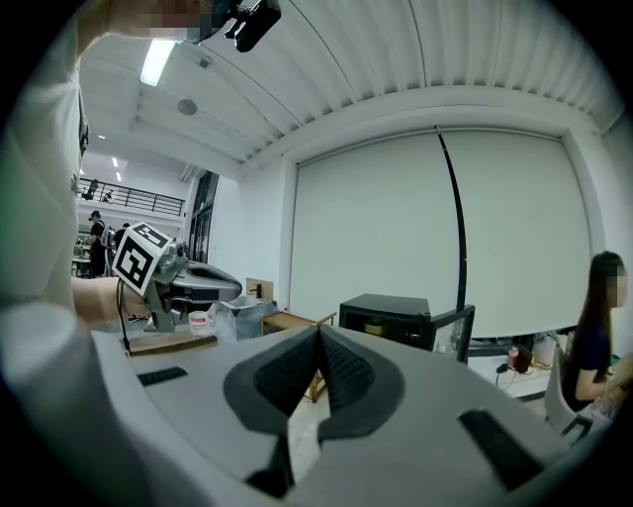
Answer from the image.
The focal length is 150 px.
[INFO] the point at [446, 332]-the point at [382, 325] closer to camera: the point at [446, 332]
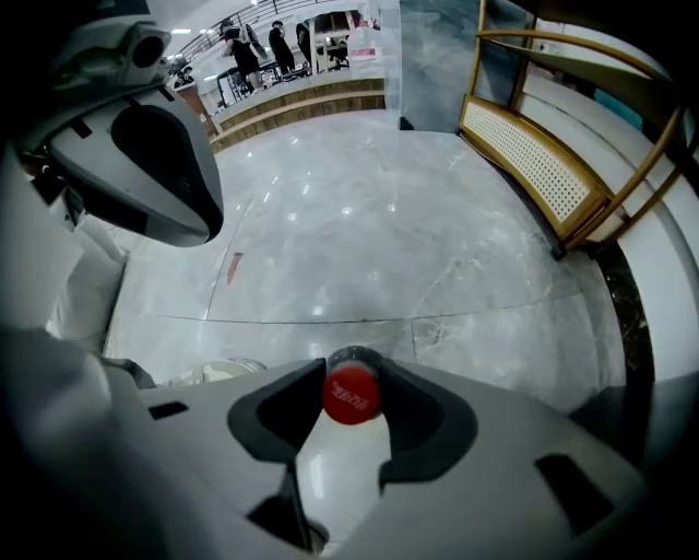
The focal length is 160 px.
[INFO] the point at [389, 188]-the point at [351, 234] closer to camera: the point at [351, 234]
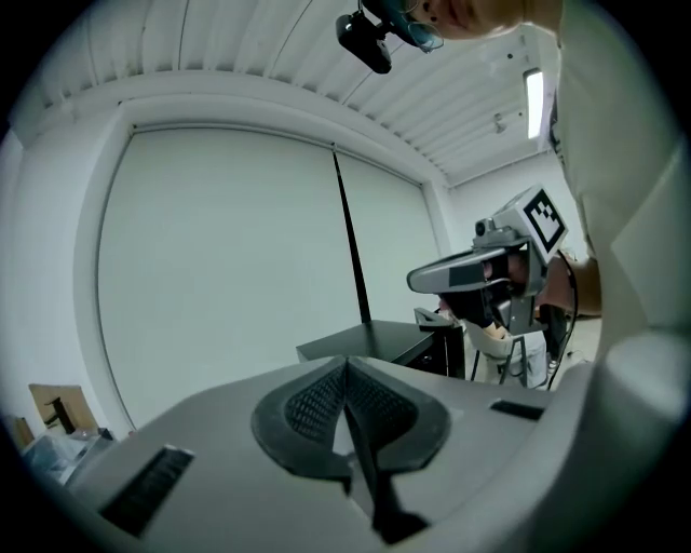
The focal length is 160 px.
[INFO] the point at [455, 220]-the point at [252, 321] closer to camera: the point at [252, 321]
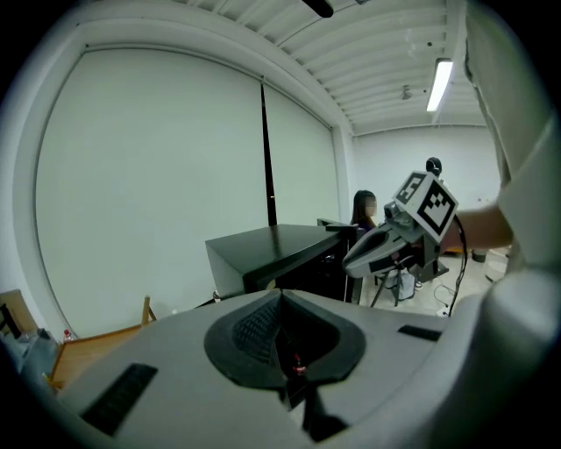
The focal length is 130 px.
[INFO] the point at [393, 181]-the point at [272, 170] closer to camera: the point at [272, 170]
